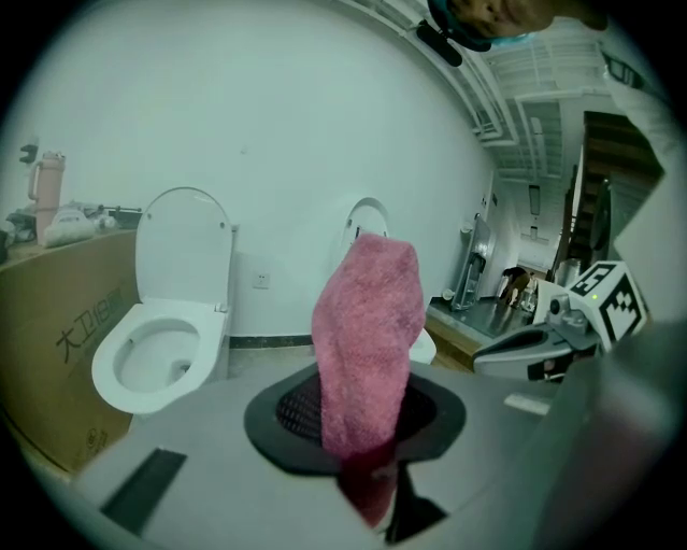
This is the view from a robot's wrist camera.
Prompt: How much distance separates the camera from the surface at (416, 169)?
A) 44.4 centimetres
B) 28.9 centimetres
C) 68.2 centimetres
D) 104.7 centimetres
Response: D)

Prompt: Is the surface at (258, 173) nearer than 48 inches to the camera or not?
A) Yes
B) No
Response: A)

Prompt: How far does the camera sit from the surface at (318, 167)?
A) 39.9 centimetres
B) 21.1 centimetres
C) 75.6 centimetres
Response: C)

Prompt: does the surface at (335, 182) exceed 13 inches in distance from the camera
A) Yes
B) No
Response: A)

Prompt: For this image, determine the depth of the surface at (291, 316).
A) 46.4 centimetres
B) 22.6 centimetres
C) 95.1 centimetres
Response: C)

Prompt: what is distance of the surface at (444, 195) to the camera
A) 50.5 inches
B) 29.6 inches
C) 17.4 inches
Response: A)

